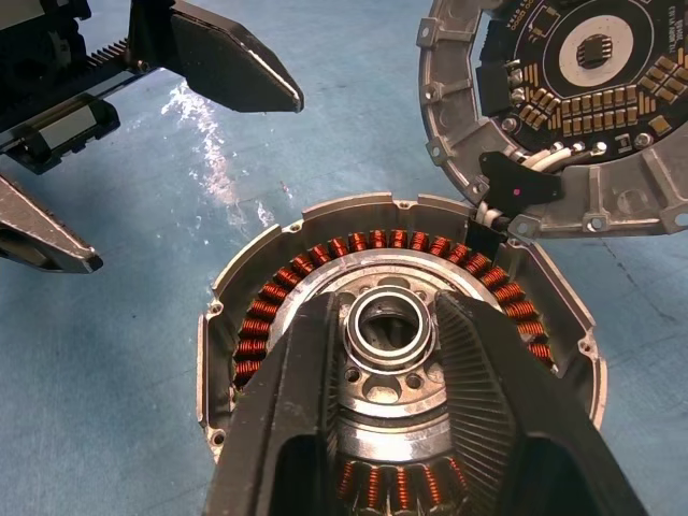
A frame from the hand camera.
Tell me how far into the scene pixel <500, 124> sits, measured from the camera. Looks like 0.123 metres.
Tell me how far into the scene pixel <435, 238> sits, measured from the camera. Looks like 0.133 metres.
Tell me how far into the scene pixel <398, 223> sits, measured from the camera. Looks like 0.136 metres.
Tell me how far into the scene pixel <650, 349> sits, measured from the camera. Looks like 0.126 metres.
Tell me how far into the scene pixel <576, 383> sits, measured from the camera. Looks like 0.098 metres.
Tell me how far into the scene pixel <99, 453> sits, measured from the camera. Looks like 0.124 metres.
